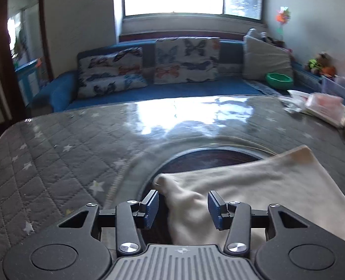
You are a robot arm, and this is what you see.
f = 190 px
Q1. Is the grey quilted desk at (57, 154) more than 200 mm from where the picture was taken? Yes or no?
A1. Yes.

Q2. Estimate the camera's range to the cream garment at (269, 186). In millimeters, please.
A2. It's 238 mm away.

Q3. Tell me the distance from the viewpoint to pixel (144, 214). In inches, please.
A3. I'd say 4.1 in.

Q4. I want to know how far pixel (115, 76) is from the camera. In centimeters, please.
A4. It's about 150.9 cm away.

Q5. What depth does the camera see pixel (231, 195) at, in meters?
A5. Somewhere near 0.231 m.

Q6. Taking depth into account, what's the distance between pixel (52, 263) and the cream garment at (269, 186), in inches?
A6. roughly 10.6 in

